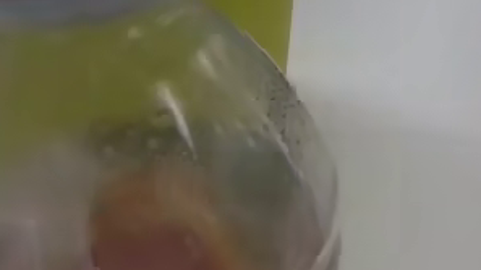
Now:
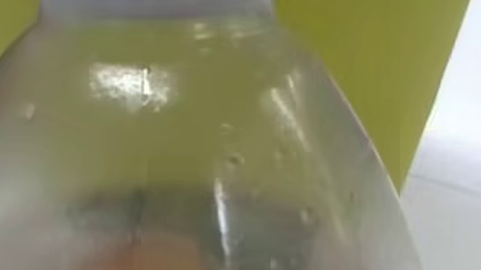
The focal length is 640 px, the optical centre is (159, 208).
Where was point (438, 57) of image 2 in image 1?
out of view
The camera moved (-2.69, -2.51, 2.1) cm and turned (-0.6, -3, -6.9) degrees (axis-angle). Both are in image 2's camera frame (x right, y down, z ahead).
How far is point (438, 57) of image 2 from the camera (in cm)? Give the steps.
Same point in image 1: out of view, so can't triangulate
Depth: about 20.6 cm
